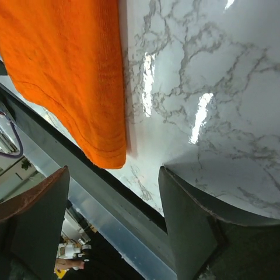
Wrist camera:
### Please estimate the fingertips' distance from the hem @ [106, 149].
Roughly 0.6 inches.

